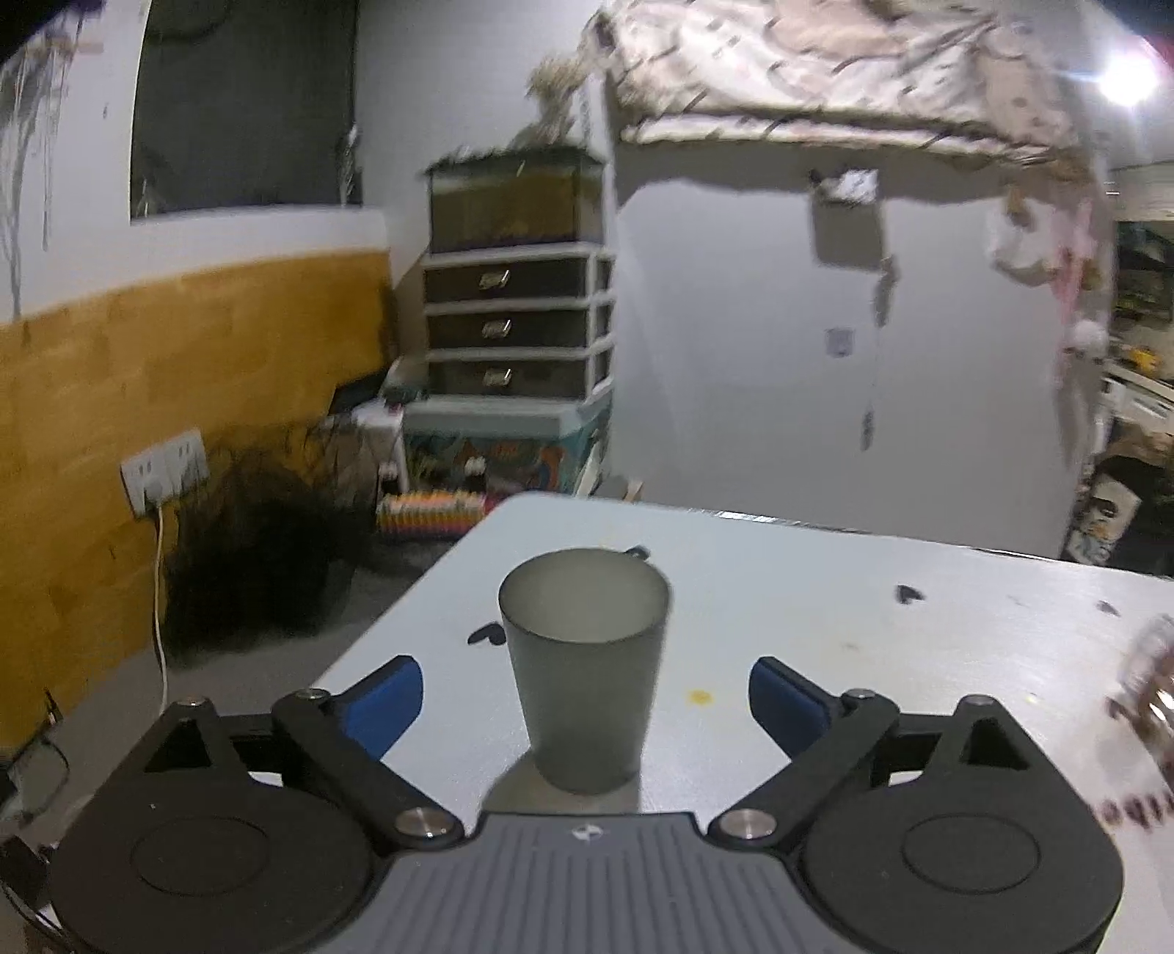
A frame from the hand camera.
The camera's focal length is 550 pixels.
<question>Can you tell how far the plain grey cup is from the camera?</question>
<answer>27.6 cm</answer>
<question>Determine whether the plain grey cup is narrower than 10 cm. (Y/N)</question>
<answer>Y</answer>
